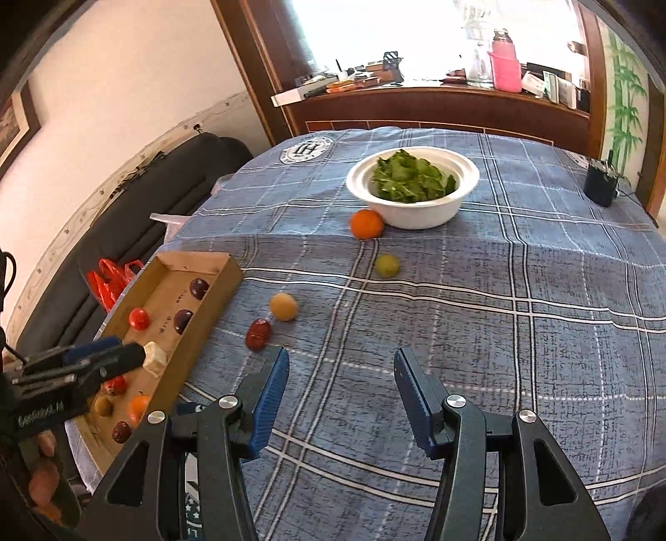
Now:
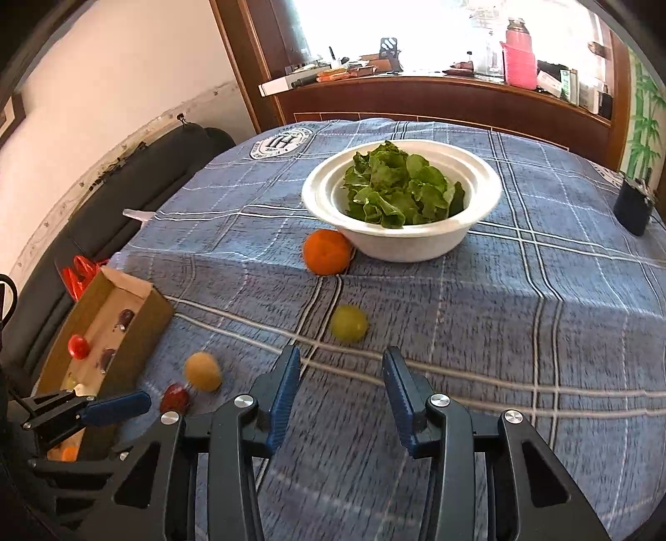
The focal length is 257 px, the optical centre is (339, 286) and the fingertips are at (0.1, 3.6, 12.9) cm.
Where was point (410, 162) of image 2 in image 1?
[418, 163]
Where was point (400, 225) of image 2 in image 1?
[415, 202]
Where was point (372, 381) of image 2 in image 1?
[406, 296]
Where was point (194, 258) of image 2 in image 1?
[257, 236]
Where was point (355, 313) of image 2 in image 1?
[391, 257]
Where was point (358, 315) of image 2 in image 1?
[393, 258]
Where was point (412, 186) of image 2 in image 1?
[420, 178]
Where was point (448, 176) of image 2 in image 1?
[444, 171]
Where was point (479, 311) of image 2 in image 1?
[470, 255]
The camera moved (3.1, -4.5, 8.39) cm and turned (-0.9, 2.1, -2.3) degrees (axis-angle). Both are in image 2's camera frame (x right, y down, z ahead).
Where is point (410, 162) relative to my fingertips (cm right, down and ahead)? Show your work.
Same point in image 1: (418, 163)
Lens distortion: too large to triangulate
Depth by eye ≈ 14.1 cm
Right of the camera ≈ 4.3 cm
Down from the camera ≈ -7.7 cm
From the fingertips = (right, down, depth) - fingertips = (4.3, -7.7, 14.1) - (0.1, 3.6, 12.9) = (4.2, -11.3, 1.2) cm
If I closed now, would that point be between the fingertips? no
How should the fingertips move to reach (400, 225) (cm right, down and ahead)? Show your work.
Same point in image 1: (415, 202)
Lens distortion: too large to triangulate
Depth by eye ≈ 14.2 cm
Right of the camera ≈ 3.5 cm
Down from the camera ≈ -3.5 cm
From the fingertips = (right, down, depth) - fingertips = (3.5, -3.5, 14.2) - (0.1, 3.6, 12.9) = (3.4, -7.1, 1.3) cm
If I closed now, would that point be between the fingertips? no
